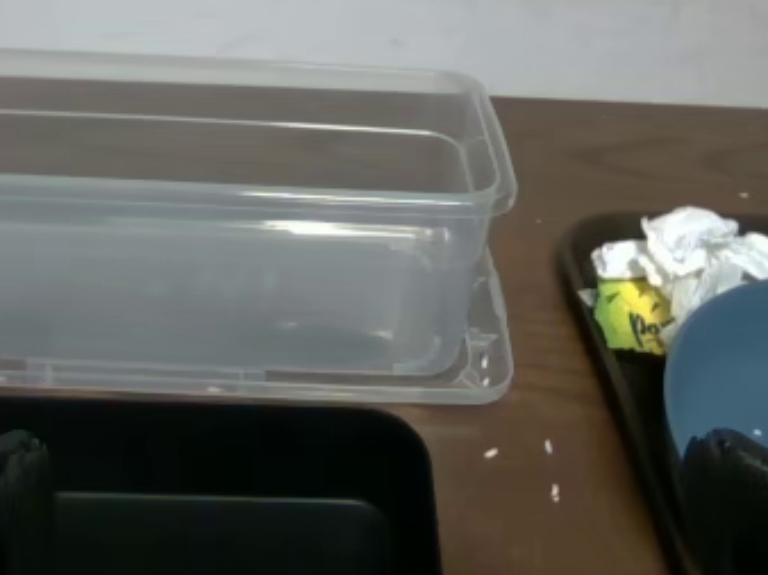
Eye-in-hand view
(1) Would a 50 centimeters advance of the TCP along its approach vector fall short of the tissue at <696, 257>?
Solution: Nope.
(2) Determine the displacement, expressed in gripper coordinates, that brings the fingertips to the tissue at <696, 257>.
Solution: Right: 0.17 meters, down: 0.11 meters and forward: 0.25 meters.
